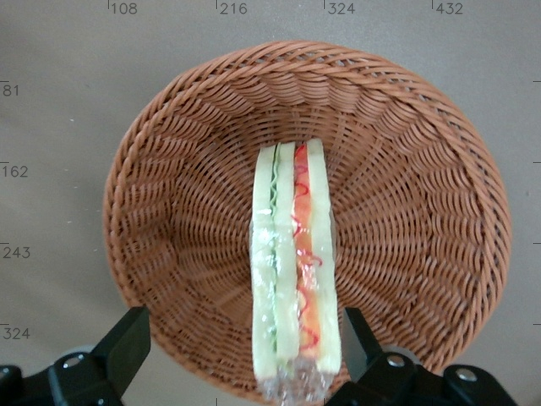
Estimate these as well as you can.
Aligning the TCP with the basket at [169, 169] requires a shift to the left.
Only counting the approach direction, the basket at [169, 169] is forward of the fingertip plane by five inches.
